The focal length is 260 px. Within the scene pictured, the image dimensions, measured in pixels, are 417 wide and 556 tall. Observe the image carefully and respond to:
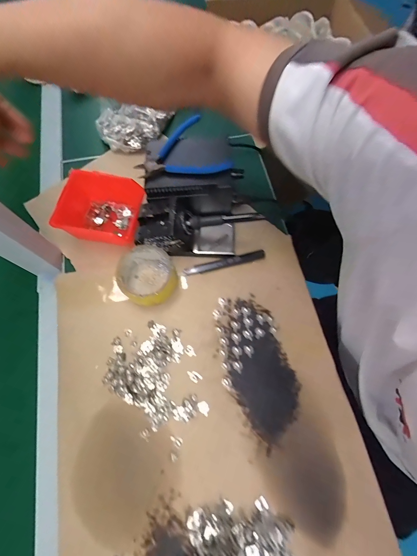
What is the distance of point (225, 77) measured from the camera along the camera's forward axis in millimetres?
257

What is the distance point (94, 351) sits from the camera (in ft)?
1.29

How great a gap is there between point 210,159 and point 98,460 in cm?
51.5

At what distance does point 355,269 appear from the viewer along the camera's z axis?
28.5cm

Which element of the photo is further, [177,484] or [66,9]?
[177,484]

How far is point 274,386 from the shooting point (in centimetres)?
37.6

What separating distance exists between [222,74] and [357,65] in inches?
5.08

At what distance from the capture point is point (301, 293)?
0.42 metres

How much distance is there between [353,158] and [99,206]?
423 mm

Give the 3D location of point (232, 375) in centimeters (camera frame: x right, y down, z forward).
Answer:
(3.5, 14.6, 38.1)

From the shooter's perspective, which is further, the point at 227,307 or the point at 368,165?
the point at 227,307

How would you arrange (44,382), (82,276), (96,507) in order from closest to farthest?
(96,507), (44,382), (82,276)

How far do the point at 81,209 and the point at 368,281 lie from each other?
469mm

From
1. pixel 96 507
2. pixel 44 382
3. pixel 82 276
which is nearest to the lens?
pixel 96 507

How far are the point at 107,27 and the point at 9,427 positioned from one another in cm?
76.5

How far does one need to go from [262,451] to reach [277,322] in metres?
0.18

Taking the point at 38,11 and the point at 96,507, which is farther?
the point at 96,507

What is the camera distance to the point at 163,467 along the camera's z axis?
343 millimetres

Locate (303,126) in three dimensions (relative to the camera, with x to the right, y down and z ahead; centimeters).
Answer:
(8.0, -12.8, 21.6)

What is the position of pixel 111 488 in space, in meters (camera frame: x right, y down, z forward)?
(-0.125, 0.272, 0.331)

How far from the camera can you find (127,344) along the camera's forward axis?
15.54 inches

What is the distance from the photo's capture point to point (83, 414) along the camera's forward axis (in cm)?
36.3

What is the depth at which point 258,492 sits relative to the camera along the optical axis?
0.33 m
